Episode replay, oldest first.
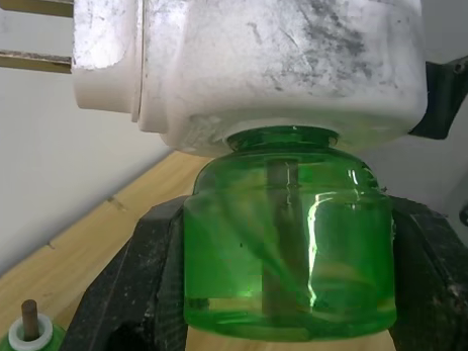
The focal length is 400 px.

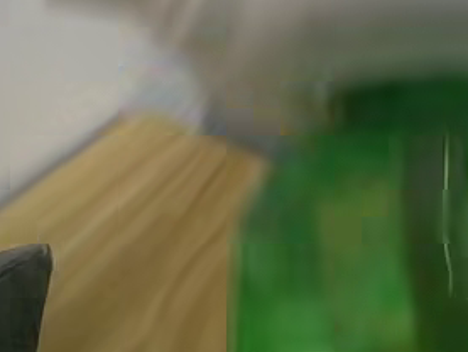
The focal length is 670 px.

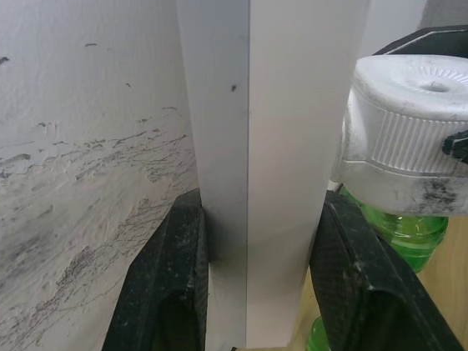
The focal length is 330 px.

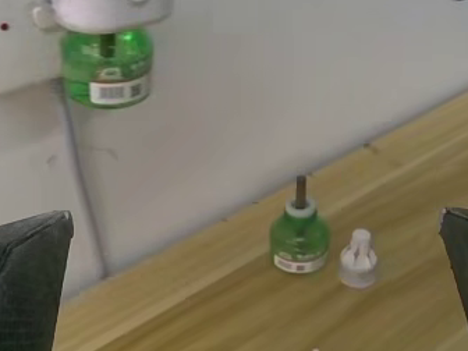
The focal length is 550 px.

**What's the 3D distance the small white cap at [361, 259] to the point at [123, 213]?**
about 18.7 cm

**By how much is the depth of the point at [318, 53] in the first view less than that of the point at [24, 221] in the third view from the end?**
33.8 cm

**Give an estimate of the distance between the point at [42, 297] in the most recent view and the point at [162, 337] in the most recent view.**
about 30.8 cm

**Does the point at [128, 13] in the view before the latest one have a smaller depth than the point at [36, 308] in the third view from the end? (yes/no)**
no

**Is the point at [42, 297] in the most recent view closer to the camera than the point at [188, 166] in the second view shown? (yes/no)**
yes

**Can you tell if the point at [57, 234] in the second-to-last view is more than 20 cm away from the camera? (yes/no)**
no

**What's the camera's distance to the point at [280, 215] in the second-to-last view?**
about 7.3 cm

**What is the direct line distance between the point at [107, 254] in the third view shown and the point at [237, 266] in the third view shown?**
about 11.2 cm

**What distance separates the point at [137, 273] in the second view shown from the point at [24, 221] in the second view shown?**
about 7.9 cm

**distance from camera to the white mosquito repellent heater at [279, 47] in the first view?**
about 6.5 cm

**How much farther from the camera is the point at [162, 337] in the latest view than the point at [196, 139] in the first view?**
29.1 cm

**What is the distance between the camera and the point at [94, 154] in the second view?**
about 48.6 cm

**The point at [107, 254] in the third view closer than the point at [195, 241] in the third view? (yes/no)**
no

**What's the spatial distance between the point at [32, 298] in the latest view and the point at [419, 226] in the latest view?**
about 40.6 cm

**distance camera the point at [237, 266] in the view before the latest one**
about 8.5 cm

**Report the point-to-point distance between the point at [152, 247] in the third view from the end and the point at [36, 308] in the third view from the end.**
about 31.8 cm

